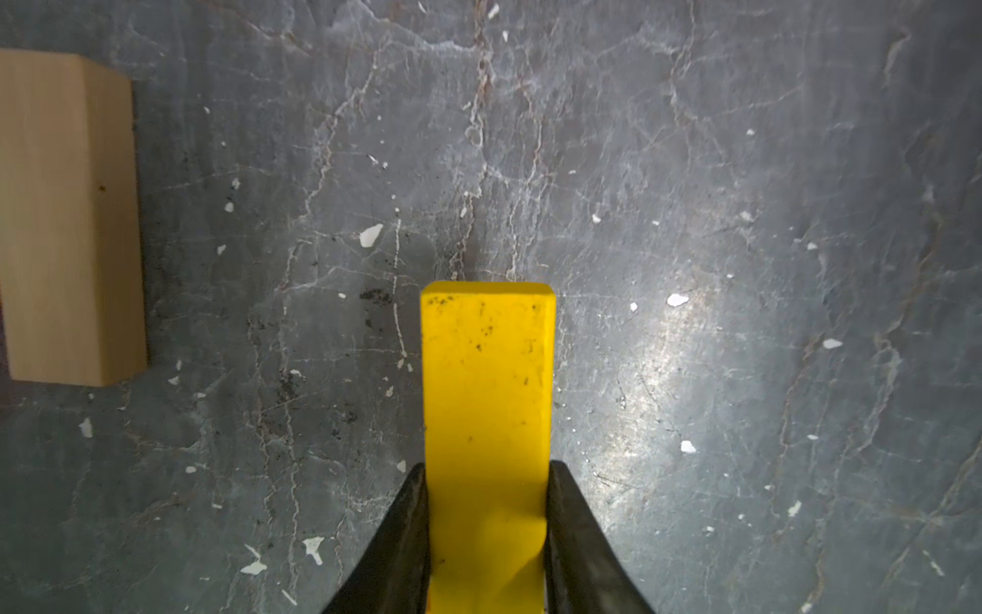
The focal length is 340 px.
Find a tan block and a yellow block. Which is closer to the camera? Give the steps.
Tan block: pixel (93, 154), depth ≈ 9.8 cm
Yellow block: pixel (489, 325), depth ≈ 7.2 cm
Comparison: 7.2 < 9.8
Closer: yellow block
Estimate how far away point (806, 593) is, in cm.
13.1
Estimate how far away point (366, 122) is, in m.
0.11
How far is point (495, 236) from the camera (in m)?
0.11
